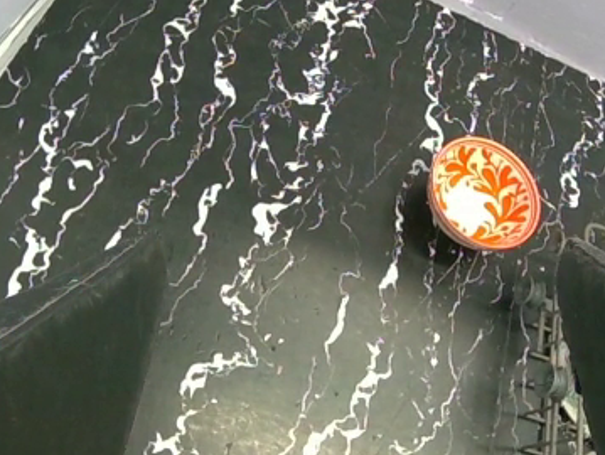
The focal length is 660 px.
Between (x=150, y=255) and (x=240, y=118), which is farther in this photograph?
(x=240, y=118)

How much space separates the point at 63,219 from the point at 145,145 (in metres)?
0.095

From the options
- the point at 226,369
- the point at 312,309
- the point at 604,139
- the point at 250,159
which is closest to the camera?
the point at 226,369

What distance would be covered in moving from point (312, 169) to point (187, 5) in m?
0.212

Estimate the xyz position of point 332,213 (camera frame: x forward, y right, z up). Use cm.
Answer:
(61.8, 2.9, 1.4)

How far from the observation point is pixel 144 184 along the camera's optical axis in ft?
1.903

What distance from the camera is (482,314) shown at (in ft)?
2.035

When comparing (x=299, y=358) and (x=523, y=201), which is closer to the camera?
(x=299, y=358)

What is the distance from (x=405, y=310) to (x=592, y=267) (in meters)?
0.486

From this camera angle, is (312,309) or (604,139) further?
(604,139)

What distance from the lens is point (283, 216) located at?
0.604 metres

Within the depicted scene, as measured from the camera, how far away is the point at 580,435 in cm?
57.7

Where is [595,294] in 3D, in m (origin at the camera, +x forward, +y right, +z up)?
(0.119, 0.054, -0.012)

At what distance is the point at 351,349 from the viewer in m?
0.574

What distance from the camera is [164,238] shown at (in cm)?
58.3

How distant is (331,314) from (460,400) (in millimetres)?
137

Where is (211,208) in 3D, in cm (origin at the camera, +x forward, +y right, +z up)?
(58.9, -7.8, 1.8)

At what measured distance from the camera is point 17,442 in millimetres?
95

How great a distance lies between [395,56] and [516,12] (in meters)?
0.176

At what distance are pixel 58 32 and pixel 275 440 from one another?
0.407 m

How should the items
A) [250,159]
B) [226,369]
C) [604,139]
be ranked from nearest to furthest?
[226,369] → [250,159] → [604,139]

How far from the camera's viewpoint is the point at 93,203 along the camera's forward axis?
564mm

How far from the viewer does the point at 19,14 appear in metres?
0.609
